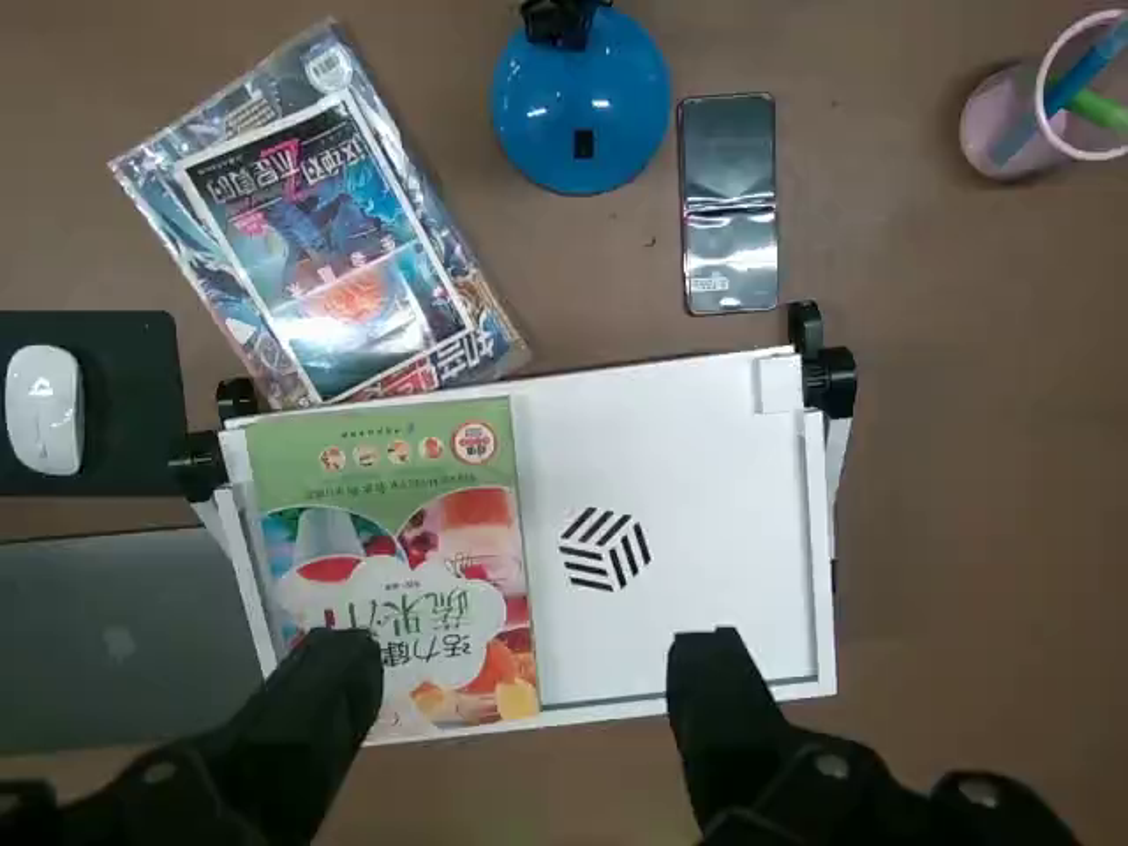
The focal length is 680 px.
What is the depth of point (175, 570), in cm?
61.2
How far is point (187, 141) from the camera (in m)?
0.534
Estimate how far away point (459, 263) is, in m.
0.552
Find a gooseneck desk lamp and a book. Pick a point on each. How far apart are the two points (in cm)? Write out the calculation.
Gooseneck desk lamp: pixel (582, 80), depth ≈ 51.5 cm
Book: pixel (390, 515), depth ≈ 46.9 cm
Offset across the image ≈ 35.1 cm
Depth offset = 51.5 − 46.9 = 4.6 cm
Straight-line distance = √(offset across the image² + depth offset²) = √(35.1² + 4.6²) = 35.4 cm
